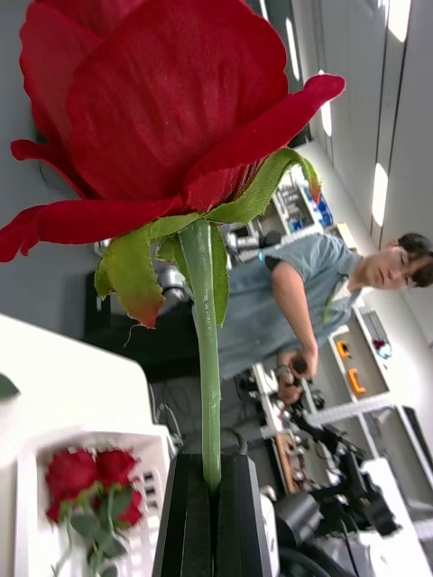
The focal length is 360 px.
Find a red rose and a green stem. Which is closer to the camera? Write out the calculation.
Red rose: at (116, 465), depth ≈ 57.0 cm
Green stem: at (62, 560), depth ≈ 50.5 cm
Depths: 50.5 < 57.0
Closer: green stem
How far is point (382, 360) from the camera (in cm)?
528.6
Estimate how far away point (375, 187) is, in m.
5.167
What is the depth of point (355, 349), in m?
5.556
